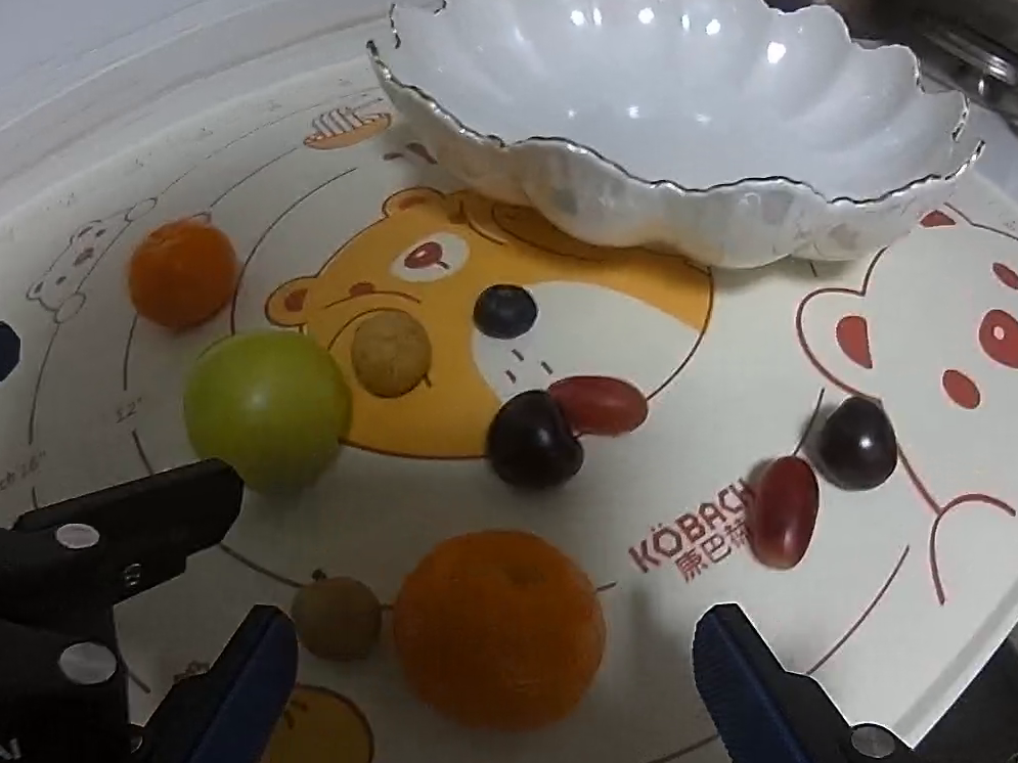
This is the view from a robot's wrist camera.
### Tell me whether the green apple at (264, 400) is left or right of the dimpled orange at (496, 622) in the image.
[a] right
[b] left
b

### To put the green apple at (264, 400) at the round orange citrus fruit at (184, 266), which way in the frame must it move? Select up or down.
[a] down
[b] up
b

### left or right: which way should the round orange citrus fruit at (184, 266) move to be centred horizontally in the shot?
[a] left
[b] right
b

